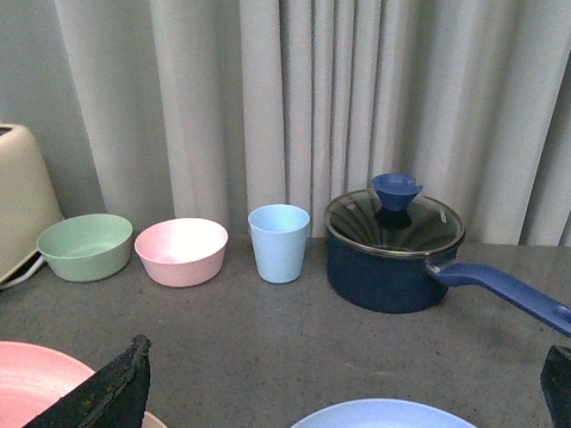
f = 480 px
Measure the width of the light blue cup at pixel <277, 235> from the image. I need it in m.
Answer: roughly 0.063 metres
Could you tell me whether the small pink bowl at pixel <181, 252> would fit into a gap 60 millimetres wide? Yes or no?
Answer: no
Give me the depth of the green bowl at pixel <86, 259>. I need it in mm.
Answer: roughly 574 millimetres
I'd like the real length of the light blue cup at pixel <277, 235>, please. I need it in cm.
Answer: roughly 10.5 centimetres
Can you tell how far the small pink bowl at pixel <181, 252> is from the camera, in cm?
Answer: roughly 64.8 centimetres
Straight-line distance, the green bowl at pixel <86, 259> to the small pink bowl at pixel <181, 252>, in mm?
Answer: roughly 123 millimetres
